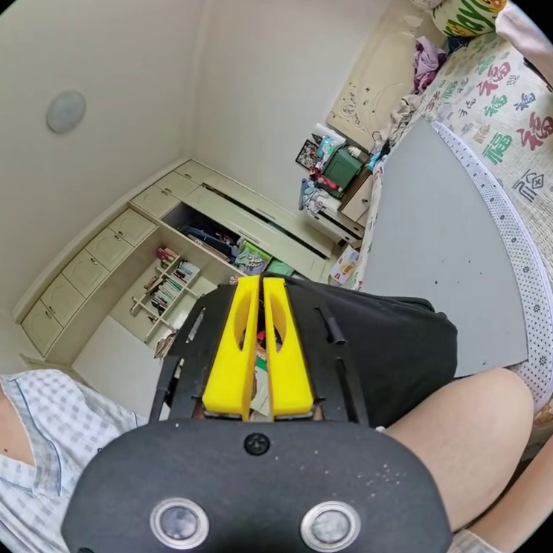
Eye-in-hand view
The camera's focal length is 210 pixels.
Find the distance between the spot at 332,174 and the camera. Answer: 184 centimetres.
Can you tell how far the spot at 324,105 is from the camera? Answer: 162 centimetres.
From the camera's point of view, is the spot at 336,109 or the spot at 189,277 farther away? Answer: The spot at 189,277.
